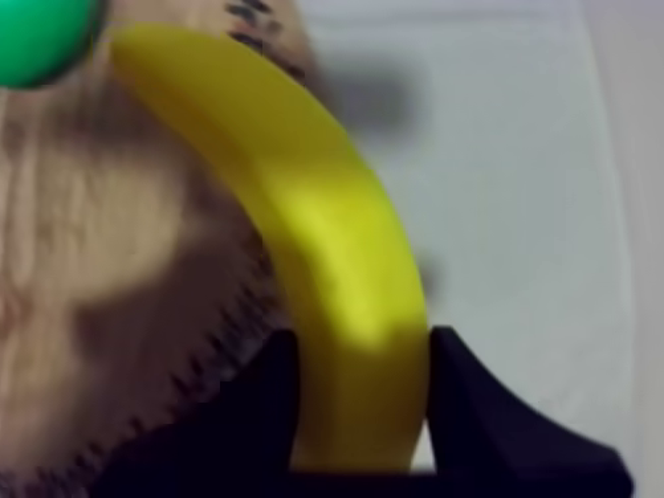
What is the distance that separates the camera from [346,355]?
120 mm

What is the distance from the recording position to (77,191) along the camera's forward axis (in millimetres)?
188

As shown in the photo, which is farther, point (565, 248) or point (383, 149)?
point (565, 248)

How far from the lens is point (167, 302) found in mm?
200

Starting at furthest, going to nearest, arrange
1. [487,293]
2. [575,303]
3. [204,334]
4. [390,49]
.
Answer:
1. [575,303]
2. [487,293]
3. [390,49]
4. [204,334]

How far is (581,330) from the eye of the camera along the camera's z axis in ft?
0.952

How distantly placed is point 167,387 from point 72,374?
0.041 m

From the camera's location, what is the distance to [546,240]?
27.4 centimetres

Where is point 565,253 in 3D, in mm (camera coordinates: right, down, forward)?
(136, 3, 280)

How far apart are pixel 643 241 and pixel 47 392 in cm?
35.1

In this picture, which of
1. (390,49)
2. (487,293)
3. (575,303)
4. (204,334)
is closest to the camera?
(204,334)

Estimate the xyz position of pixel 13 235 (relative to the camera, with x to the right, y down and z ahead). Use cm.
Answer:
(-13.0, -0.6, 18.1)

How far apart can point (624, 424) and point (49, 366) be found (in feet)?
1.196

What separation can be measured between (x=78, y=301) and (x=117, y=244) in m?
0.029

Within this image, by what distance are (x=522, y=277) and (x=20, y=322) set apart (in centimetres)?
25.0

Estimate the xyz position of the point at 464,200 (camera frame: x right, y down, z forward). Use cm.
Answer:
(6.6, -2.4, 25.2)

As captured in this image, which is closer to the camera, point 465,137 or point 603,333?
point 465,137

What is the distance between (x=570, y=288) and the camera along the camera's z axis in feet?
0.931

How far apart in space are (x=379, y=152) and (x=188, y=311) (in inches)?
4.36

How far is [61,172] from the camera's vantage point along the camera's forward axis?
18.6cm

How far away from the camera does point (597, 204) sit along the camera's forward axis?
287 millimetres

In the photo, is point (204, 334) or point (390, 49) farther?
point (390, 49)

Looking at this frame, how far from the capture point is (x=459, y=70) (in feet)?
0.806
